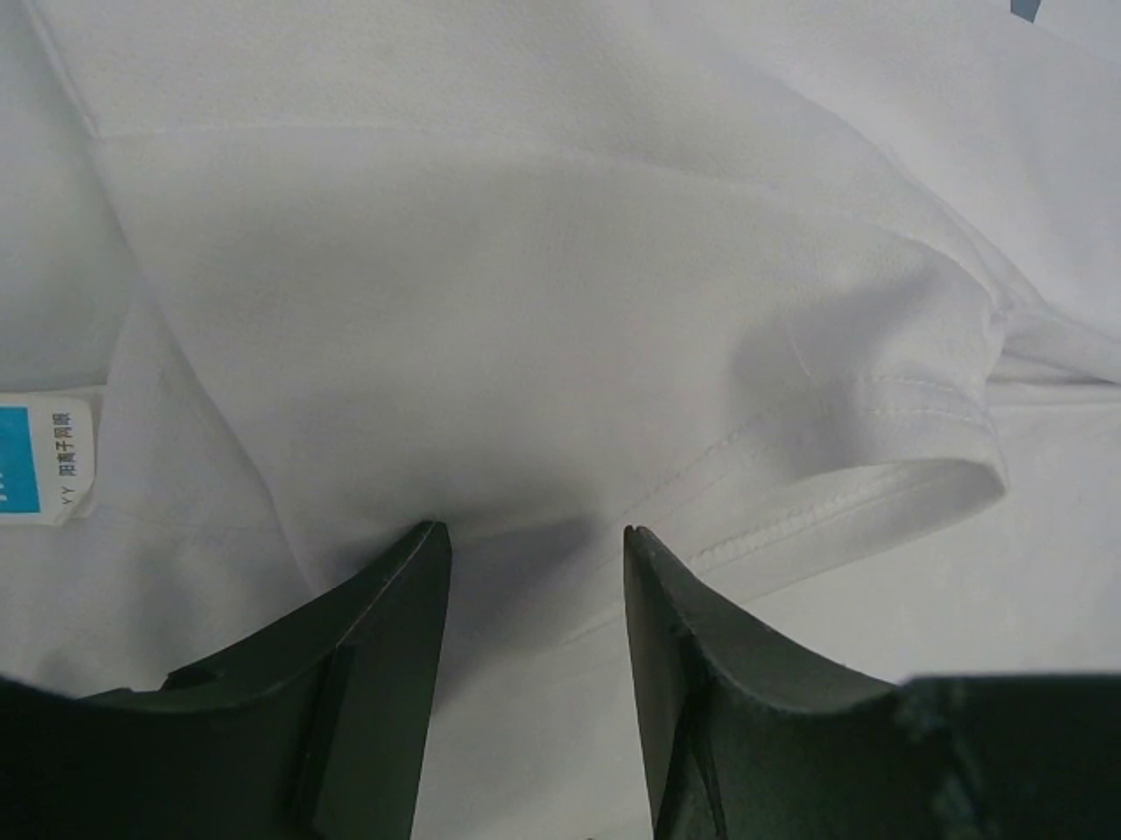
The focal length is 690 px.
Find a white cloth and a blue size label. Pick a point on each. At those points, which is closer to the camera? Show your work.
White cloth: pixel (538, 275), depth ~ 14.6 cm
Blue size label: pixel (18, 459), depth ~ 11.8 cm
Comparison: 11.8 < 14.6
Answer: blue size label
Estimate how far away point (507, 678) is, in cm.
16.7
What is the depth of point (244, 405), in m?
0.131
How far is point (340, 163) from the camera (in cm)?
12.5
